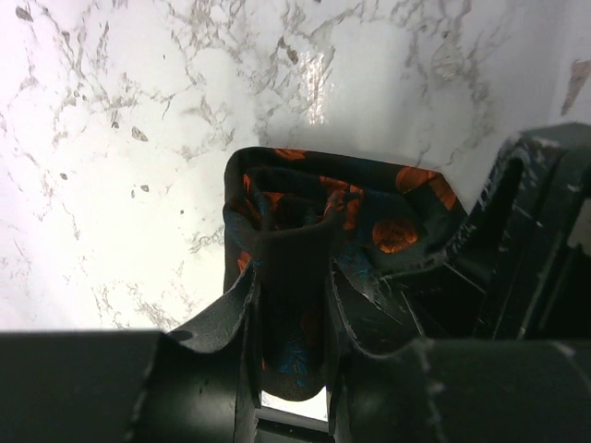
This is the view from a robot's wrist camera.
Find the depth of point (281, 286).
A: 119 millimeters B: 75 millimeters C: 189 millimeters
A

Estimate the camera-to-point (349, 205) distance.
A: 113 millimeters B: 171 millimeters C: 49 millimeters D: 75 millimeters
B

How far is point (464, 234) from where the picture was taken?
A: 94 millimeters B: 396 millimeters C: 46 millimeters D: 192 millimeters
A

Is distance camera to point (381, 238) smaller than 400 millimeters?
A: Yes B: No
A

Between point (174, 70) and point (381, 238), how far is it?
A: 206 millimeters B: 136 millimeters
B

